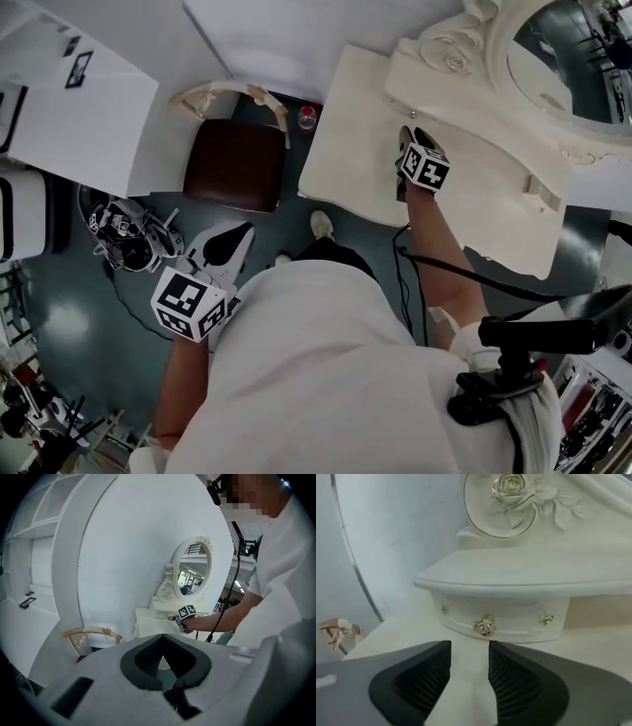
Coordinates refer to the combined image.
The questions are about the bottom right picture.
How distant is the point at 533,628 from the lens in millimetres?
156

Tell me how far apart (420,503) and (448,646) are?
35.3 cm

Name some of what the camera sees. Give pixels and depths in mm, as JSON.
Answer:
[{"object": "drawer", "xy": [503, 618], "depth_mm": 160}]

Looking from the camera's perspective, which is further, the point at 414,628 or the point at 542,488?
the point at 414,628

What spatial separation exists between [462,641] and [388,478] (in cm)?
47.9

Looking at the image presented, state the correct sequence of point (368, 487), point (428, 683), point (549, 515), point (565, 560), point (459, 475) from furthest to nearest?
point (368, 487), point (459, 475), point (549, 515), point (565, 560), point (428, 683)

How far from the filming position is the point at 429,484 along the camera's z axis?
0.802 ft

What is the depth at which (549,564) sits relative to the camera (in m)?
0.143

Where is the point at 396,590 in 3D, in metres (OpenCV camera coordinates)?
(-0.324, -0.035, 0.520)

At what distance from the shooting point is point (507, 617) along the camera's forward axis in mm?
157

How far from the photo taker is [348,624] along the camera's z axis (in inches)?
16.01

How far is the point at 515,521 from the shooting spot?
0.196 meters

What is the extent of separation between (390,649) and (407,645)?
2.9 cm

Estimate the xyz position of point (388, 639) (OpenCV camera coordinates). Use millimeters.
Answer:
(-150, 73, 216)

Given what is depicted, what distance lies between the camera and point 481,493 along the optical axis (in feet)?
0.612

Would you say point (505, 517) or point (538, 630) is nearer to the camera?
point (538, 630)

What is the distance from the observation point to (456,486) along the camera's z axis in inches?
9.10

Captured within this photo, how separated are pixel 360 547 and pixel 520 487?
2.242ft
